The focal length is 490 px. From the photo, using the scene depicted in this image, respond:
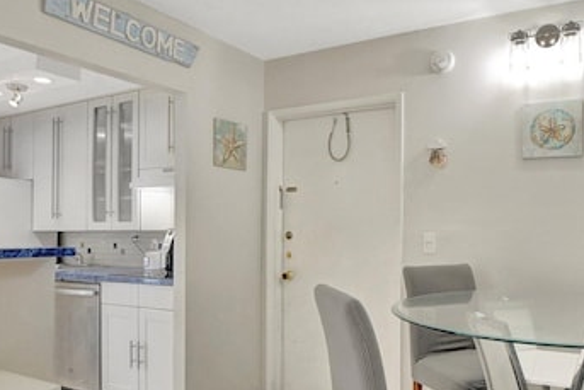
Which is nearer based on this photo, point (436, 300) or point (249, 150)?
point (436, 300)

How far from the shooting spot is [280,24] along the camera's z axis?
3.00 metres

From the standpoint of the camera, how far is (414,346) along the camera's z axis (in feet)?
7.69

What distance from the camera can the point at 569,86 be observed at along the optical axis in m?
2.48

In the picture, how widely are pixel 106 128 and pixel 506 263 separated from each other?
3.28 m

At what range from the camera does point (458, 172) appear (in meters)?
2.77

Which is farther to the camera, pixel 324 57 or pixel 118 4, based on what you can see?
pixel 324 57

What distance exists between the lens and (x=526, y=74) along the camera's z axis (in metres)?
2.60

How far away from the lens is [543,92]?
255 centimetres

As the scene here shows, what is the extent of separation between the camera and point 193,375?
2912mm

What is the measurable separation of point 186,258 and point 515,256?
1878mm

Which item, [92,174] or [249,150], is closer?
[249,150]

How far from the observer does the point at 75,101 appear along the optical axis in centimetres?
443

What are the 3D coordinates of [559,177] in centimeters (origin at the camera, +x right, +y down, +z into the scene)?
(142, -9, 247)

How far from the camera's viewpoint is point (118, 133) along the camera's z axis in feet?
13.6

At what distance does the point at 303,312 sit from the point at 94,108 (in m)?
2.46

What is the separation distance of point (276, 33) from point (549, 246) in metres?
2.03

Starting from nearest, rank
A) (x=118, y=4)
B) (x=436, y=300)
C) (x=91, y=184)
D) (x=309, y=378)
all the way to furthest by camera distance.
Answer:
(x=436, y=300) < (x=118, y=4) < (x=309, y=378) < (x=91, y=184)

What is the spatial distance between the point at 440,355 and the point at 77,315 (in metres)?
2.64

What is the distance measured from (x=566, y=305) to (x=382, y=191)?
1413 millimetres

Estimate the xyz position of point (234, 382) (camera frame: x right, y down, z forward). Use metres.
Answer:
(-0.37, 1.24, 3.19)

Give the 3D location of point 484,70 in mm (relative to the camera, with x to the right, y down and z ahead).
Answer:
(1098, -699, 2736)

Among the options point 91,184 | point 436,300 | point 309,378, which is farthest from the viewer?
point 91,184
